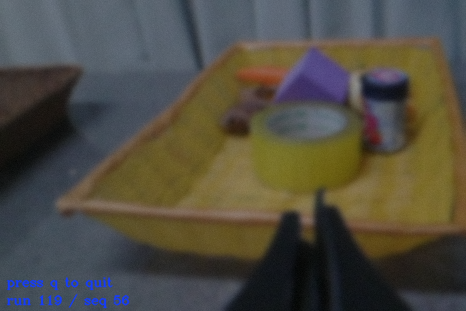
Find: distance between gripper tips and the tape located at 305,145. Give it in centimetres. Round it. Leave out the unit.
31

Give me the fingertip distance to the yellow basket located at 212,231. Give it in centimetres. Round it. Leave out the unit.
24

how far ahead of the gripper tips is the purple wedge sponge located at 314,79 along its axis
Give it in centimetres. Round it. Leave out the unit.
41

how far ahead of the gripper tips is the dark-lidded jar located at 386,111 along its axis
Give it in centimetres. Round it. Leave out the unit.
36

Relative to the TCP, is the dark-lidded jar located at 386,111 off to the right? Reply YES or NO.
YES

